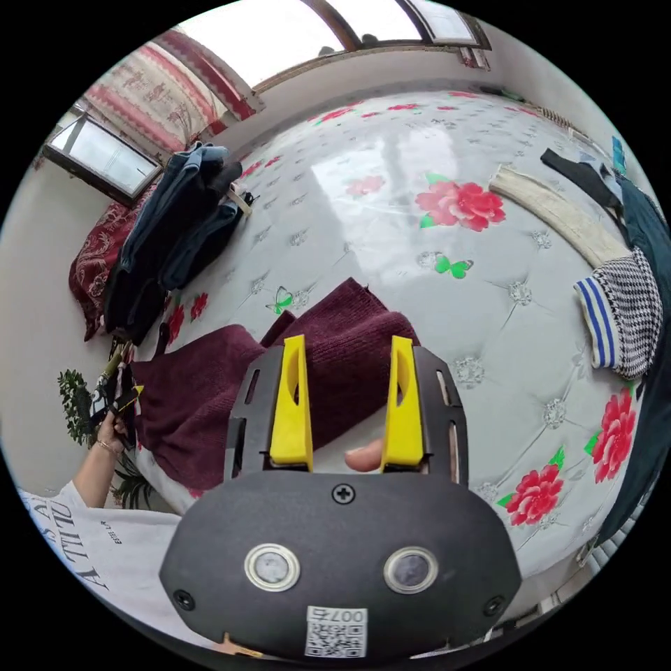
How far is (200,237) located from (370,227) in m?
0.442

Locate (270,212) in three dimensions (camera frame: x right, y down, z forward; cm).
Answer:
(-16.9, -33.1, 42.2)

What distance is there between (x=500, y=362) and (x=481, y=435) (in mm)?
79

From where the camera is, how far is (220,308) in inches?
15.17

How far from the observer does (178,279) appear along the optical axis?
459mm

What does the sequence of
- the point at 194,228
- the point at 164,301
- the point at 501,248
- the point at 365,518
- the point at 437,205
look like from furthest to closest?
the point at 164,301 > the point at 194,228 > the point at 437,205 > the point at 501,248 > the point at 365,518

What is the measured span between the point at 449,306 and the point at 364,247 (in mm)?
154

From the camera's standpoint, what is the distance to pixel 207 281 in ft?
1.494

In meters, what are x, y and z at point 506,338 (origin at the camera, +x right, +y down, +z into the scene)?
(0.187, -0.004, 0.169)

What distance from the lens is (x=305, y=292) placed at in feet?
0.966

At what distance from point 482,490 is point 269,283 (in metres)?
0.431

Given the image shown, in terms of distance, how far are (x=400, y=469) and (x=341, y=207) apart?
402 mm

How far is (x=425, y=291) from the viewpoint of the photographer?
0.222 meters

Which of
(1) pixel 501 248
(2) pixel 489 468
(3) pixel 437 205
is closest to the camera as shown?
(2) pixel 489 468

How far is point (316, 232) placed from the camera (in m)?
0.327

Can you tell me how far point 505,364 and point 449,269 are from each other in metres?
0.133

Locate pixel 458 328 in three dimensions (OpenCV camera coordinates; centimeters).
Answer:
(13.6, -1.6, 19.5)

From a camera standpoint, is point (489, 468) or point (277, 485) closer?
point (277, 485)

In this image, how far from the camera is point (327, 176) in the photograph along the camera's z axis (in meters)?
0.382

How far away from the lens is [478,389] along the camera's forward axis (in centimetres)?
16.9

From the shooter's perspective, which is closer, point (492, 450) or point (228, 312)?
point (492, 450)

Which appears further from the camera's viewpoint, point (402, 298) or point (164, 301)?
point (164, 301)

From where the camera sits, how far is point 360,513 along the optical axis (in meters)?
0.039
